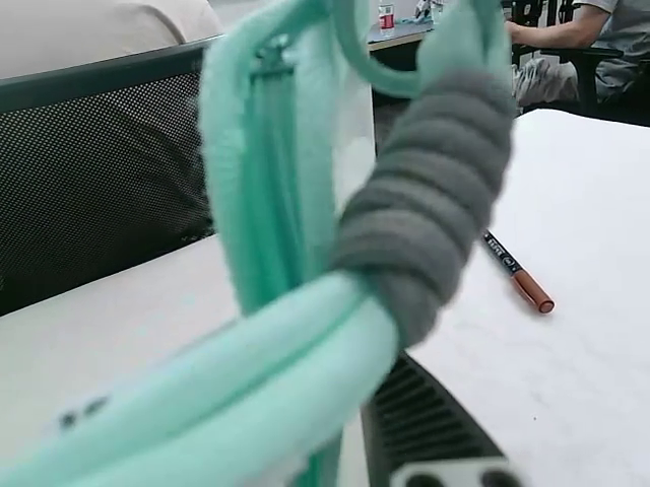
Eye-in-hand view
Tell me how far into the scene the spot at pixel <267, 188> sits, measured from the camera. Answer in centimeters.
~12.8 cm

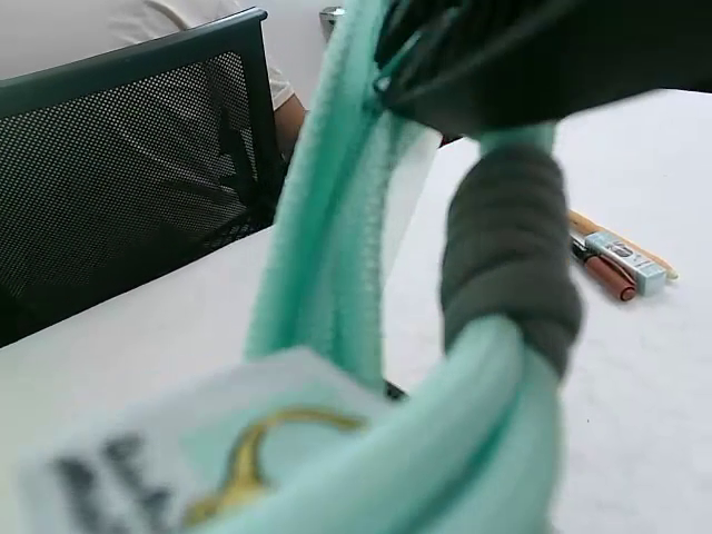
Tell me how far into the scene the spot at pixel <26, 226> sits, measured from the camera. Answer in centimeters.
~53.6 cm

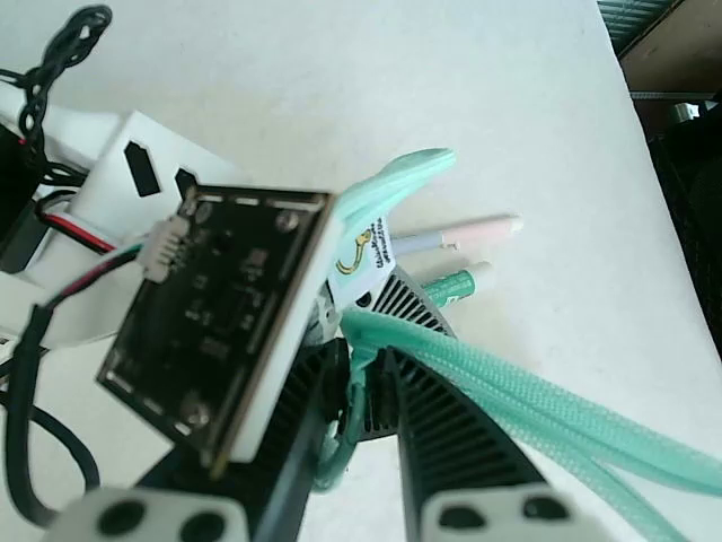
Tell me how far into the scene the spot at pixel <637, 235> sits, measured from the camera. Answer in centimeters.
~45.0 cm

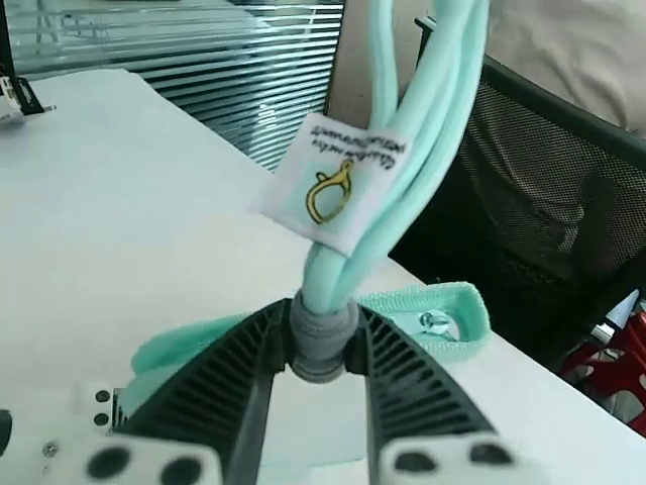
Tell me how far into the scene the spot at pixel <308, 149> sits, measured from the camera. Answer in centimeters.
~11.7 cm

